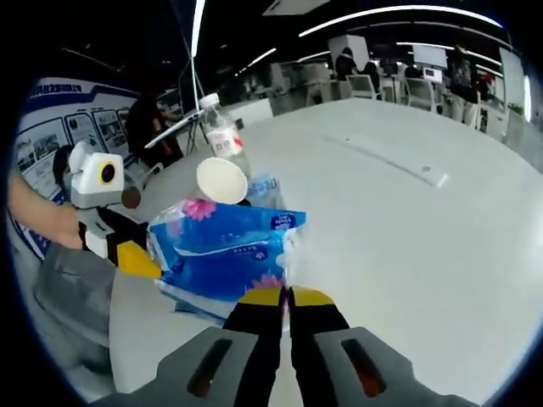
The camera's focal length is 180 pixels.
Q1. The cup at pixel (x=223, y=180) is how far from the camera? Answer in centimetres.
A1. Close to 20.5cm.

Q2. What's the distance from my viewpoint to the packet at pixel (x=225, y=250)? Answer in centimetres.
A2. Somewhere near 12.5cm.

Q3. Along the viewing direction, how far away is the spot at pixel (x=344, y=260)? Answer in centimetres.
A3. 16.7cm, roughly.

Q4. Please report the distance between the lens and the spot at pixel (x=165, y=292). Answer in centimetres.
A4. I'd estimate 12.8cm.

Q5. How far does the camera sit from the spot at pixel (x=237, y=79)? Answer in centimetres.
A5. I'd say 367.1cm.

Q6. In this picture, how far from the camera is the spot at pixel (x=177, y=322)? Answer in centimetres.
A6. 14.4cm from the camera.

